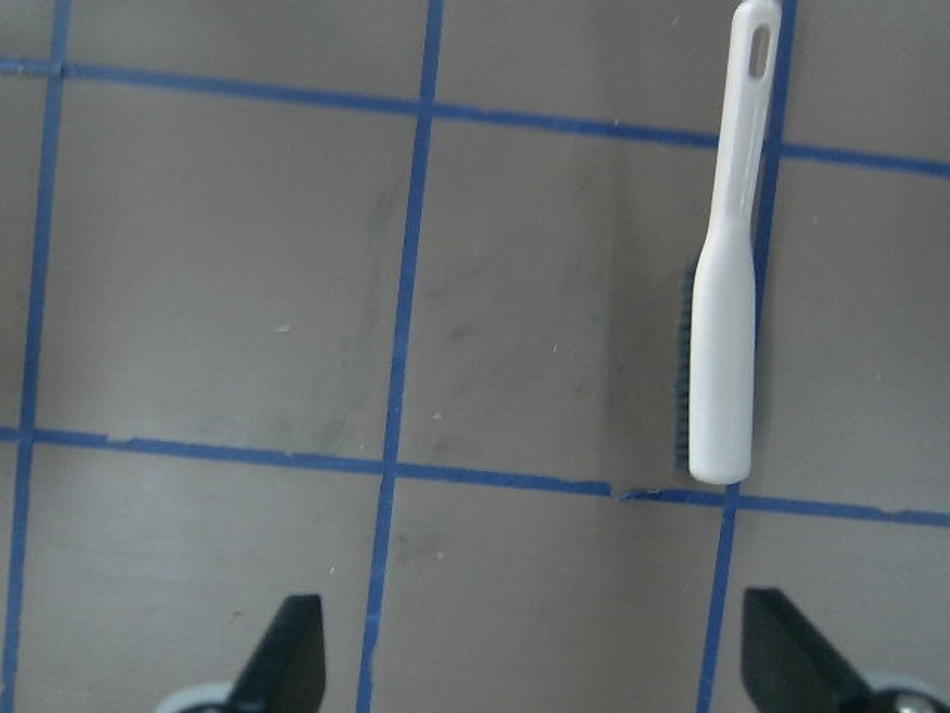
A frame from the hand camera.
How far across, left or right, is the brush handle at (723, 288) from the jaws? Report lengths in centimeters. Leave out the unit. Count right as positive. 13.3
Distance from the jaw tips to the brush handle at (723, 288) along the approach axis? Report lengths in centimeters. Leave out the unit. 26.4
